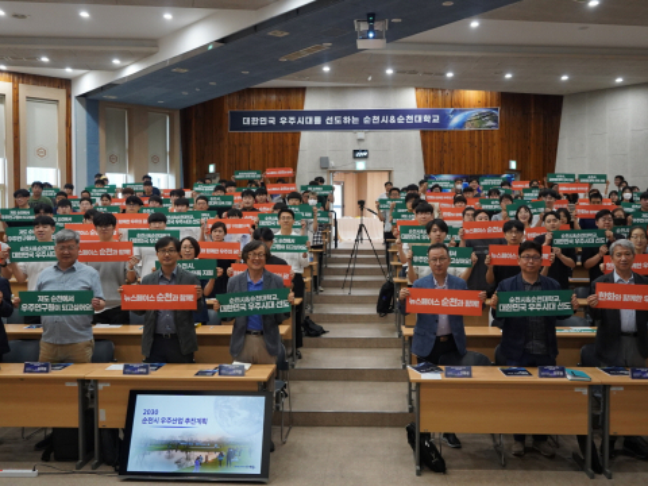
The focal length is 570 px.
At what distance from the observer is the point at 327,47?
399 inches

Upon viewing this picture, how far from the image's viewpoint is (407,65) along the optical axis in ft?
41.4

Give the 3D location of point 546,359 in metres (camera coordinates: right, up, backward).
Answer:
(1.69, -0.89, -4.32)

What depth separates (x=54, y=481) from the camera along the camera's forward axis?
13.4 ft

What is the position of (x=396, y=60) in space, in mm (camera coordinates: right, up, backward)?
(1535, 3877, -12133)

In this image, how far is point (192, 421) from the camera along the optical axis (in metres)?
3.98

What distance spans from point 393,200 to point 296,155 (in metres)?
7.86

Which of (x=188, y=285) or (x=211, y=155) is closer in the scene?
(x=188, y=285)

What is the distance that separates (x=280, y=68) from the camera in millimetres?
11819

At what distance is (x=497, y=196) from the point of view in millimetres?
9553

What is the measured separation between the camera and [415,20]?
28.0 ft

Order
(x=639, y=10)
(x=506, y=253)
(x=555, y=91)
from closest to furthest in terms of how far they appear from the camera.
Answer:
(x=506, y=253), (x=639, y=10), (x=555, y=91)

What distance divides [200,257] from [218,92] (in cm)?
909

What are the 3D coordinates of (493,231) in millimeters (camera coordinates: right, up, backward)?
(1773, 120, -5956)

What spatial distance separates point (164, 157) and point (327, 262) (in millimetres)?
9075

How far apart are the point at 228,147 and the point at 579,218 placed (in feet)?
36.1

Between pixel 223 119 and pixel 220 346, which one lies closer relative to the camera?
pixel 220 346

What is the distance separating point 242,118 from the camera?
552 inches

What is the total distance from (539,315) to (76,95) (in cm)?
1360

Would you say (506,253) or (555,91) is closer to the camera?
(506,253)

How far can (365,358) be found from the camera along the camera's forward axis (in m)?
6.15

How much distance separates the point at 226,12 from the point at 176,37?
1777 millimetres

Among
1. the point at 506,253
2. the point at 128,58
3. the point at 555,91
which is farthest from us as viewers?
the point at 555,91
